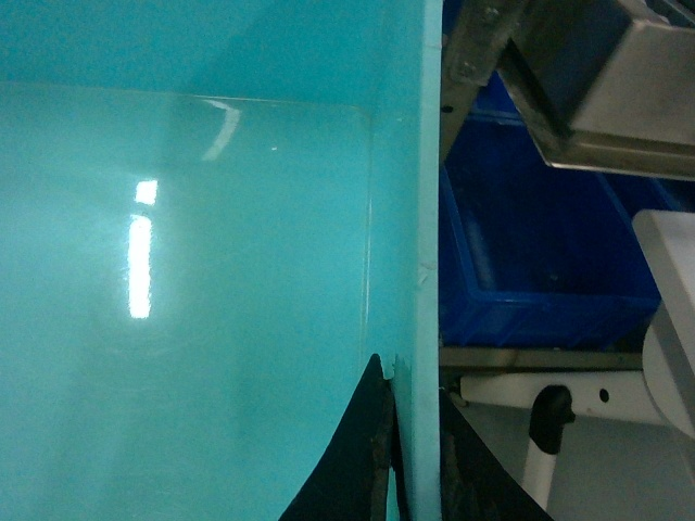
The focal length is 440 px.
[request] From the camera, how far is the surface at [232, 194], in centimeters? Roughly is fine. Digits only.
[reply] 18
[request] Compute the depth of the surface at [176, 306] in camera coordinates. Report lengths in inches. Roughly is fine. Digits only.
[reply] 7
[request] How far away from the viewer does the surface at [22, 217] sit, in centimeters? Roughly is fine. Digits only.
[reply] 17
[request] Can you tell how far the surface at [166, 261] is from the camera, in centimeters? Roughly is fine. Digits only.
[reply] 17
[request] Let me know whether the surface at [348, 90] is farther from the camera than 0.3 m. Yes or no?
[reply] no
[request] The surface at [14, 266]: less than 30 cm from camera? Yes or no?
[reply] yes
